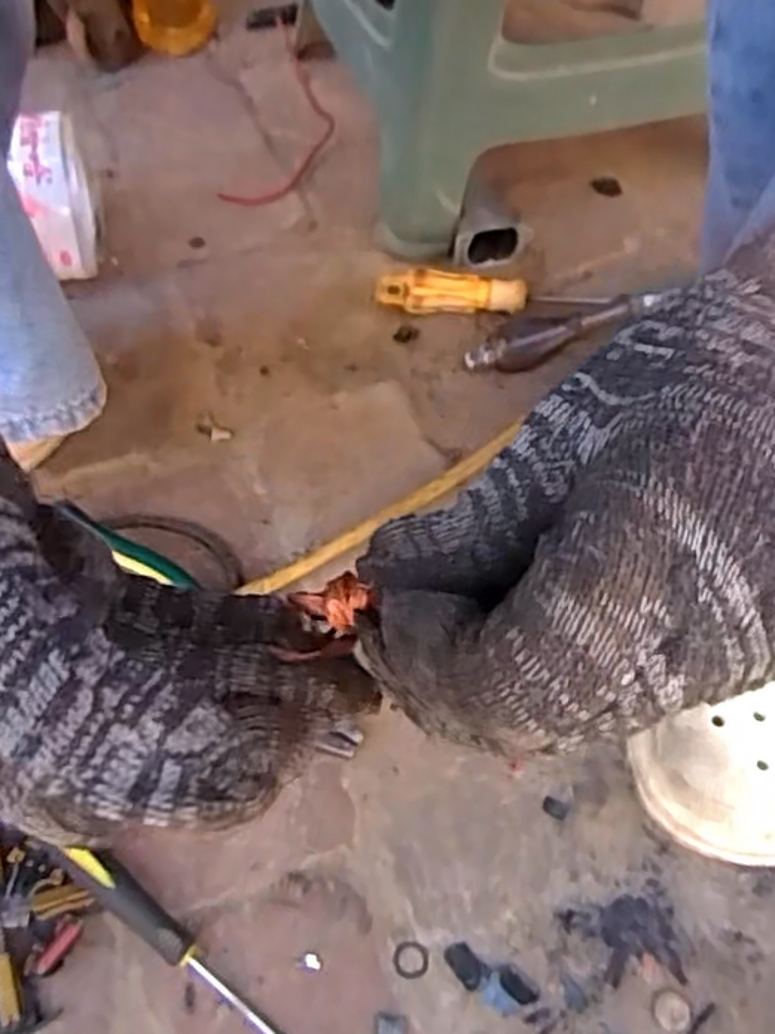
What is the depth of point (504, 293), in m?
0.580
